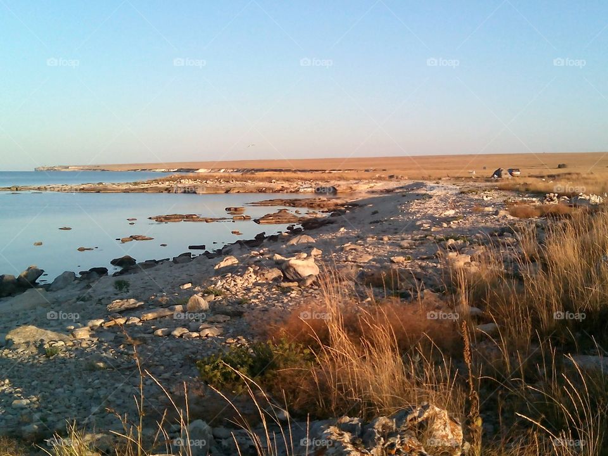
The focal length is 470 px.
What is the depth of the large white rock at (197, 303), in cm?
764.1
